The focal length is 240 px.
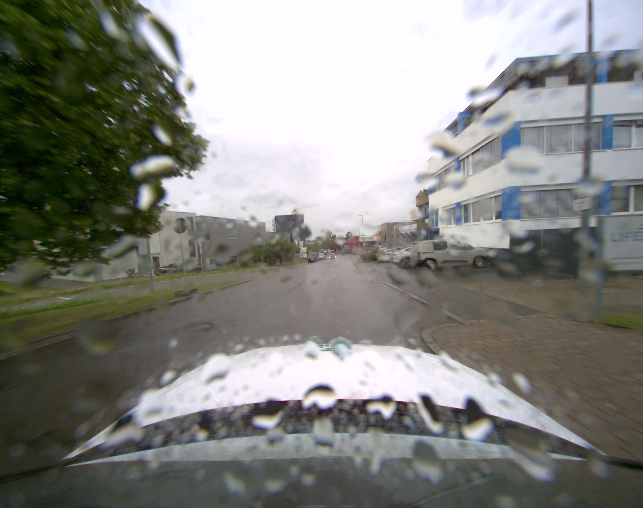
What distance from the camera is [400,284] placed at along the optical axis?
998 centimetres

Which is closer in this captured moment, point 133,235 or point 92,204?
point 92,204

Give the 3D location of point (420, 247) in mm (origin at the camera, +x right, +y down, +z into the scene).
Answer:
(5213, -266, 13260)

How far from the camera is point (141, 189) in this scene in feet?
19.2

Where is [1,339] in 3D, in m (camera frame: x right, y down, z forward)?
(-5.98, 1.58, 4.43)

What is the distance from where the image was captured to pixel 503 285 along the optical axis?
27.2 feet

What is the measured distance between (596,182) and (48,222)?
20.7 m

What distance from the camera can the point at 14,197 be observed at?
4174mm

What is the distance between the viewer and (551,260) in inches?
405

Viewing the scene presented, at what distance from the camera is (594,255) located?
15.2 ft

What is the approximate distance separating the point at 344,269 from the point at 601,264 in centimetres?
1747

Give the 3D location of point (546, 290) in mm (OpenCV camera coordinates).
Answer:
(6653, 1128, 7256)

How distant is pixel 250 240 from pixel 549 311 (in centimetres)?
4932

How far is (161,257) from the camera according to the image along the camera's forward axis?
32.6 m

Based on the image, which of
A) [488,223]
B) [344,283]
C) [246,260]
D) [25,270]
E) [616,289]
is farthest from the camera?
[246,260]

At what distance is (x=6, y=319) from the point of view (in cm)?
652

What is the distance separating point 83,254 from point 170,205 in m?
2.16

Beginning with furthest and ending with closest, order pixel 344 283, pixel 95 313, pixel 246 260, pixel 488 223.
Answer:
pixel 246 260 → pixel 488 223 → pixel 344 283 → pixel 95 313

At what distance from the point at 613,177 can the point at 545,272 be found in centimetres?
688

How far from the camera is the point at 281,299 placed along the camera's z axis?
8.21 metres

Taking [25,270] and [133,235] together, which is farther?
[133,235]

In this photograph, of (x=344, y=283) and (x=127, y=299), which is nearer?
(x=127, y=299)

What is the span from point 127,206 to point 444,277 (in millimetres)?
11597
